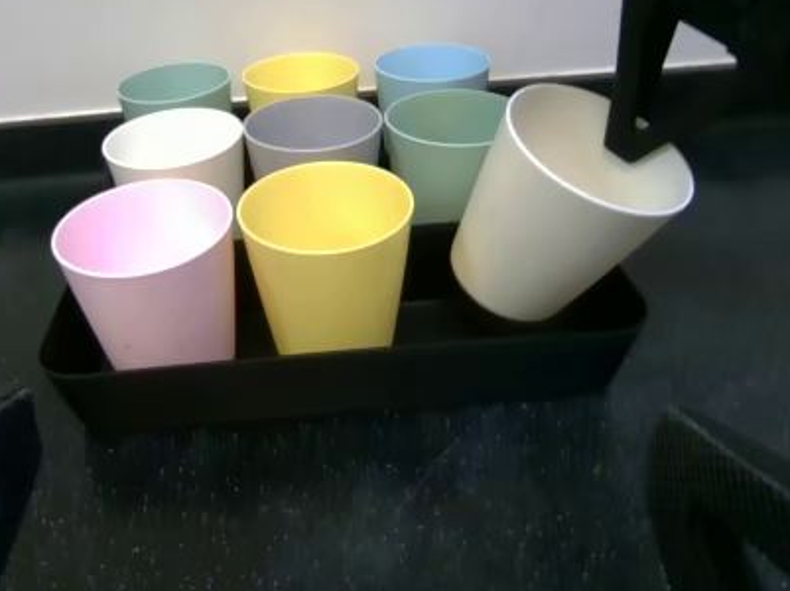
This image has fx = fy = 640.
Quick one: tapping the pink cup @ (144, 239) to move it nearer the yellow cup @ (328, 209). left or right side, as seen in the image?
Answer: Left.
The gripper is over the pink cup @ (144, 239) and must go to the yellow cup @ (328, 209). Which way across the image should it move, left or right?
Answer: Right.
